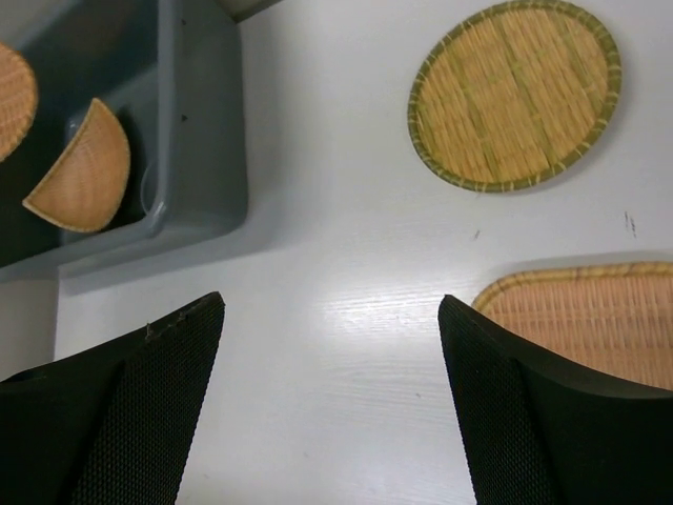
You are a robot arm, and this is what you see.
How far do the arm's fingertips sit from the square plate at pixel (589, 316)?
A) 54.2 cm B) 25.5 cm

B) 25.5 cm

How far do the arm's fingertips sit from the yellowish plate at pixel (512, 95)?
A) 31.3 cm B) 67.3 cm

A) 31.3 cm

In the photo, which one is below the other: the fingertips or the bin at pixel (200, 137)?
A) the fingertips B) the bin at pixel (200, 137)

A) the fingertips

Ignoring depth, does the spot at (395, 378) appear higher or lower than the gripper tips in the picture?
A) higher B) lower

B) lower

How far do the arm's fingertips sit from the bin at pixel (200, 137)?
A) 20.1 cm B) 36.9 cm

B) 36.9 cm

